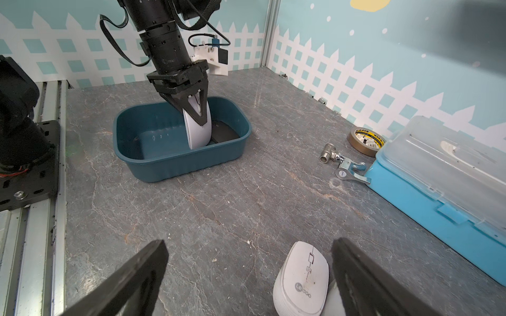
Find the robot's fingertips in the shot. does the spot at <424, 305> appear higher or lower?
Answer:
The spot at <424, 305> is lower in the shot.
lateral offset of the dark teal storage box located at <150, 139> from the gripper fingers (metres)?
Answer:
0.224 m to the left, more or less.
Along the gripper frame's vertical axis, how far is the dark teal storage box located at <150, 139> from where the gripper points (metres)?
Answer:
Go 0.064 m down.
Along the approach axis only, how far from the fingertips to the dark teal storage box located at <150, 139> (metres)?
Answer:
0.301 m or so.
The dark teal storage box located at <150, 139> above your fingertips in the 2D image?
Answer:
Yes.
